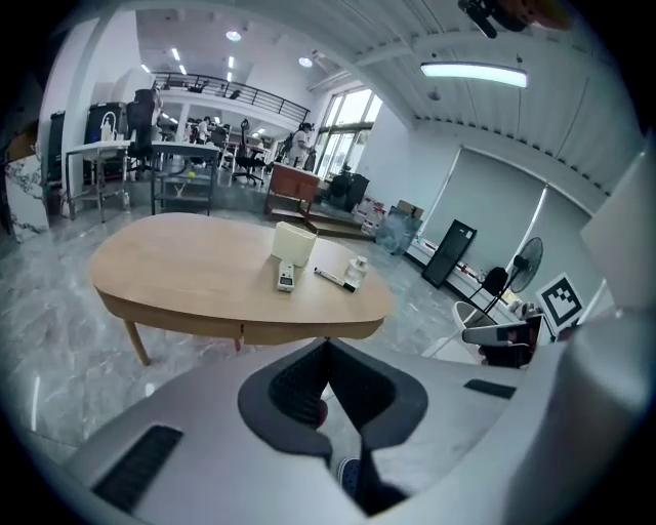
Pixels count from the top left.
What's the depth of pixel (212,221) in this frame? 0.54 meters, roughly.
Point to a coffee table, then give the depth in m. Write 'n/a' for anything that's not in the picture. (186,269), 0.30 meters
